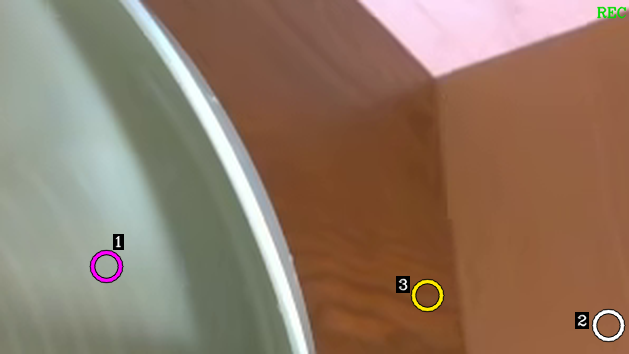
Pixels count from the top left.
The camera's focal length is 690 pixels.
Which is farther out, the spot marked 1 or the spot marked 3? I think the spot marked 3.
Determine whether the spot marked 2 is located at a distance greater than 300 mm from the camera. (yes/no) yes
